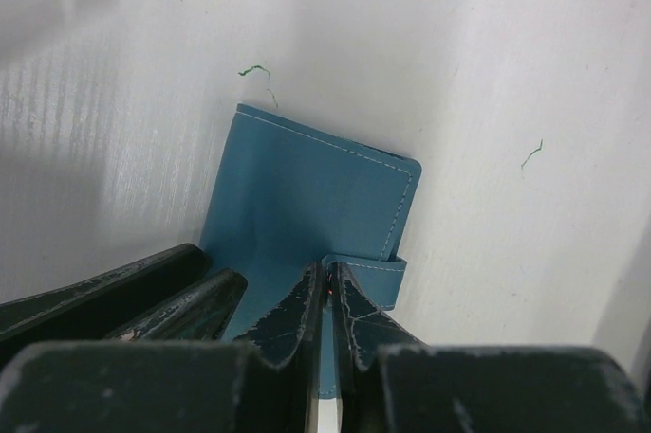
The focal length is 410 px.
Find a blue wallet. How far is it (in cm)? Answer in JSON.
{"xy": [313, 192], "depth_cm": 15.9}
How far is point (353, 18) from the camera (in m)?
0.15
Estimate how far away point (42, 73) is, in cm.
12.8
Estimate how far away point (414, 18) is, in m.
0.16
